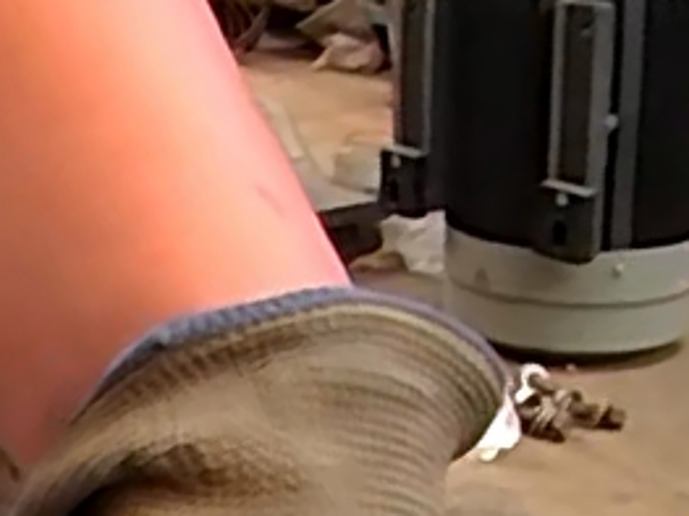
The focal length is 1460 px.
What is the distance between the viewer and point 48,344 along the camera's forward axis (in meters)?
0.24

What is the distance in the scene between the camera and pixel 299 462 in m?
0.20

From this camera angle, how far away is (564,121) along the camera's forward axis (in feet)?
4.76

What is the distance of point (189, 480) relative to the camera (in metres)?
0.20

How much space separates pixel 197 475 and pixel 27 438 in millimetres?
64

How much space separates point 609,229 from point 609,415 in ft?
0.71

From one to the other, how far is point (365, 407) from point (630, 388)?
1.25 metres

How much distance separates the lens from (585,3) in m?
1.38

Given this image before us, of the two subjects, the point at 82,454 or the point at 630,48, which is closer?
the point at 82,454

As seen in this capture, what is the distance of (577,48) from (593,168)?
0.388 feet

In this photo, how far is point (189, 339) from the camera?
0.695 feet

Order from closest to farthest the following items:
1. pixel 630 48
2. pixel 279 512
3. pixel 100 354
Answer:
1. pixel 279 512
2. pixel 100 354
3. pixel 630 48

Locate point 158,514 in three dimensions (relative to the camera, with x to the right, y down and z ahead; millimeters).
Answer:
(-26, 35, 201)

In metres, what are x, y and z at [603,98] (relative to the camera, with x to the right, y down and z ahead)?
(0.251, -0.156, 1.439)

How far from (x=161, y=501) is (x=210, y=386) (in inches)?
0.70

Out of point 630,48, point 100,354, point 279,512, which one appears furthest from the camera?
point 630,48

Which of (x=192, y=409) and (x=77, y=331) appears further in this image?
(x=77, y=331)

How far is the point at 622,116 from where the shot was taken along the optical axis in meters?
1.45

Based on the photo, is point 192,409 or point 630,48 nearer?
point 192,409

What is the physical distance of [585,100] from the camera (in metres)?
1.44

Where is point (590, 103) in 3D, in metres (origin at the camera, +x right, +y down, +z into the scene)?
(0.239, -0.151, 1.440)

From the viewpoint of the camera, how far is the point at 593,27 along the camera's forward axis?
1.40 metres

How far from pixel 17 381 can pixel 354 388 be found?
0.232 feet
